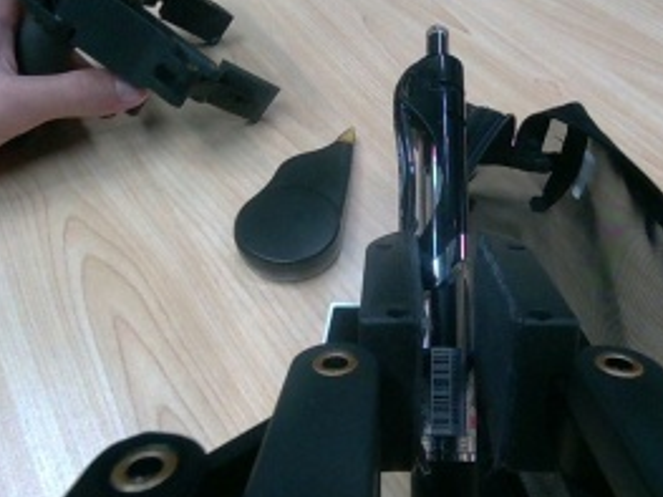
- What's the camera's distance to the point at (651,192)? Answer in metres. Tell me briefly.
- Somewhere near 0.176 metres.
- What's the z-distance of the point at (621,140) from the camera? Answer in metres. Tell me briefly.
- Maybe 0.305 metres.
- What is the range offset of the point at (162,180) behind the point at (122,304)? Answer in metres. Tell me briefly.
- 0.045 metres more distance.
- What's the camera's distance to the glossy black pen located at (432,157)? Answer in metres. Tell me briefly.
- About 0.120 metres.
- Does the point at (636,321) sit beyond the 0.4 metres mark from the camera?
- no
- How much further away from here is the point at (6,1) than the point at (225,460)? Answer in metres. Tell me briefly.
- Roughly 0.207 metres farther from the camera.
